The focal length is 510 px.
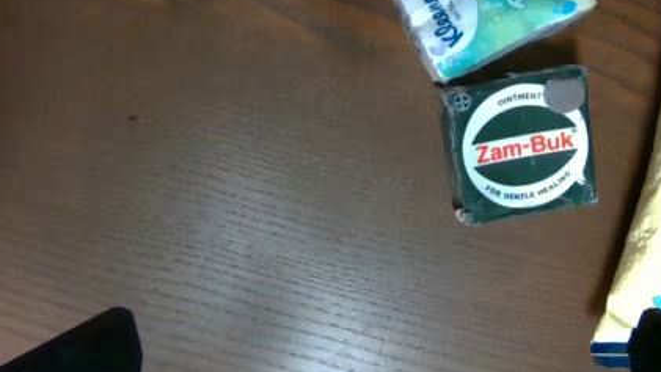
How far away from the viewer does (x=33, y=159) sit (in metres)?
0.258

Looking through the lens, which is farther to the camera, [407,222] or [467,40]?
[407,222]

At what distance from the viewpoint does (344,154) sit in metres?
0.248

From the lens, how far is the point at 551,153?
21.6cm

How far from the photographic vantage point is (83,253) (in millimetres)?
268

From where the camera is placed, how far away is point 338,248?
0.851 feet

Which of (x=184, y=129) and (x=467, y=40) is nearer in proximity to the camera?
(x=467, y=40)

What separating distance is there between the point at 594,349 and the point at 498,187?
101 mm

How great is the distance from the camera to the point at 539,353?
26.7cm

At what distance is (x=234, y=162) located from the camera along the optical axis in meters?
0.252

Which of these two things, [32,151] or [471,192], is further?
[32,151]

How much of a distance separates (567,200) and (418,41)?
0.320ft

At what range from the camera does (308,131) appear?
246 millimetres

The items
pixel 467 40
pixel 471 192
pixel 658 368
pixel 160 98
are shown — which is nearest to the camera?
pixel 658 368

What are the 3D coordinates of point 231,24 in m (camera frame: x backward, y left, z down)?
(-0.236, 0.045, -0.074)

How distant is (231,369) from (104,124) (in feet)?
0.460

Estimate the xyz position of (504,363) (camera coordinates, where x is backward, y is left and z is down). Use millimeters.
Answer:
(-270, -94, 95)

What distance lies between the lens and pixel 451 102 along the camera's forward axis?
0.702 feet

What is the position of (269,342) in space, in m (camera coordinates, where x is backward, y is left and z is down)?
(-0.275, 0.031, 0.081)

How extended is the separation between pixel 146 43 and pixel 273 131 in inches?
2.77

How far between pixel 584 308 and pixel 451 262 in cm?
7.7

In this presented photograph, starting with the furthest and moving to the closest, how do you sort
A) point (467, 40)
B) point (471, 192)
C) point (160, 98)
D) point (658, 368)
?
point (160, 98), point (471, 192), point (467, 40), point (658, 368)

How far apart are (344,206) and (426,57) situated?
3.33 inches
